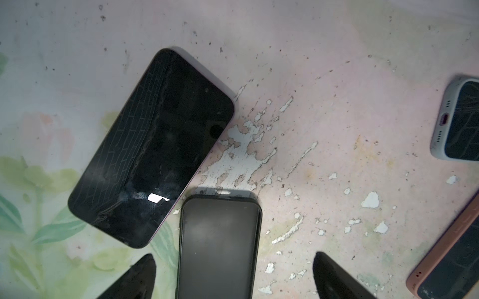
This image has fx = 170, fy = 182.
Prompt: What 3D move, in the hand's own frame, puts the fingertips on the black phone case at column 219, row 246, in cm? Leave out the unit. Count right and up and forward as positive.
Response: -1.2, -5.2, +5.0

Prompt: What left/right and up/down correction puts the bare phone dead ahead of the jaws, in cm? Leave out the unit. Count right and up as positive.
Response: -6.3, +3.8

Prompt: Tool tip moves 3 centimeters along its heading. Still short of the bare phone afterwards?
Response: Yes

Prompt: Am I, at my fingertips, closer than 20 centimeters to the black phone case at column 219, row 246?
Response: Yes

